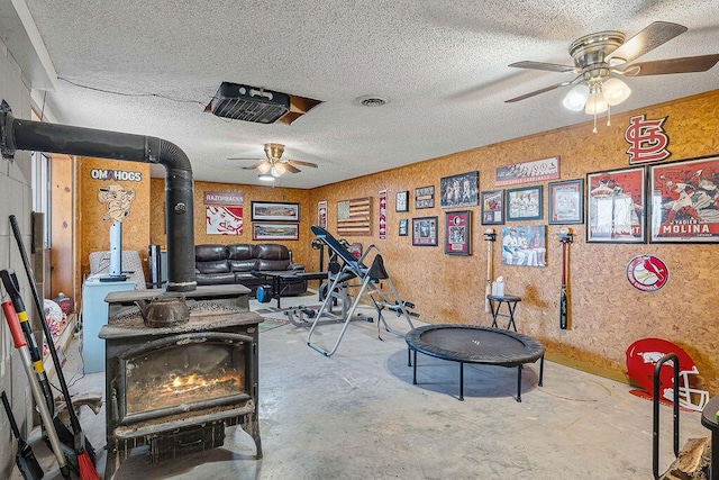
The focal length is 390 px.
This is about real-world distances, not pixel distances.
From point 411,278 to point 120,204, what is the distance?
4.20 m

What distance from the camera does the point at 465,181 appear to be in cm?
508

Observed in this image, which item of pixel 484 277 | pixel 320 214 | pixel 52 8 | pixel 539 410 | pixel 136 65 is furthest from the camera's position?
pixel 320 214

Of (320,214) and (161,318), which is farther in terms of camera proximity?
(320,214)

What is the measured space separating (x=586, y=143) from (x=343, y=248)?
2849mm

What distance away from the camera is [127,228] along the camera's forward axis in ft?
16.6

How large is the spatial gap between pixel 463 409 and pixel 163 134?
13.1ft

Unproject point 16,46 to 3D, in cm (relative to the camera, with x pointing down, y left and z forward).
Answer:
(-103, 182, 205)

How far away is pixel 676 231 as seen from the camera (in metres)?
3.16

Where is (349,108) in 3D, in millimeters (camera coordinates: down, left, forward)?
(-1143, 83, 3365)

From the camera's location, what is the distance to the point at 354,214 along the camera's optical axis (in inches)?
297

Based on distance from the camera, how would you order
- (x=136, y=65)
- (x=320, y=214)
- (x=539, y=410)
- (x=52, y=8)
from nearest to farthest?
(x=52, y=8)
(x=136, y=65)
(x=539, y=410)
(x=320, y=214)

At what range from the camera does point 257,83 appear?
2.82 m

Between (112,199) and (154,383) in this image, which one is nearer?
(154,383)

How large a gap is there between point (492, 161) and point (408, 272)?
2.23 m

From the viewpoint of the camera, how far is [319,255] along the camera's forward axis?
8914 mm

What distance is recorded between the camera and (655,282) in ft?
10.8

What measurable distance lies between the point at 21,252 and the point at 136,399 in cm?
106

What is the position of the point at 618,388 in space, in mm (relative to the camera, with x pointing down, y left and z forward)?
(1287, -2248, 3359)

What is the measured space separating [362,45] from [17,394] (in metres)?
2.86

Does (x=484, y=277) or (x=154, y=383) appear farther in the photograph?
(x=484, y=277)

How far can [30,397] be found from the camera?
255cm

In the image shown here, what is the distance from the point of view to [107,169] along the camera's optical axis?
4.95m
